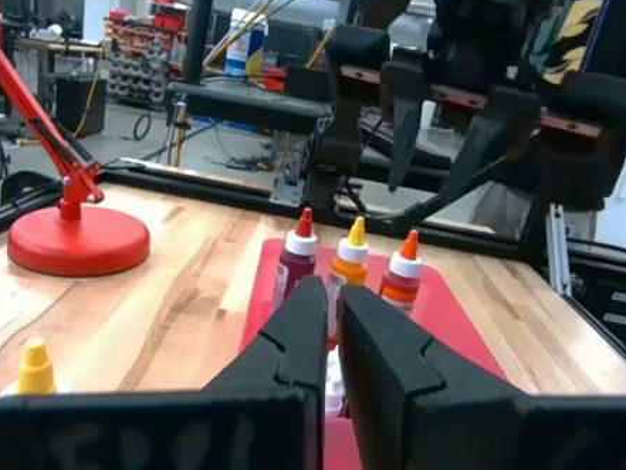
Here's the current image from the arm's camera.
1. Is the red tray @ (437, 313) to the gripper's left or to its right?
right
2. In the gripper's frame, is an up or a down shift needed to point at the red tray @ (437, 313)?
down
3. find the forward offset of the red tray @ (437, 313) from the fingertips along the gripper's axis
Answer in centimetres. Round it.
33 cm
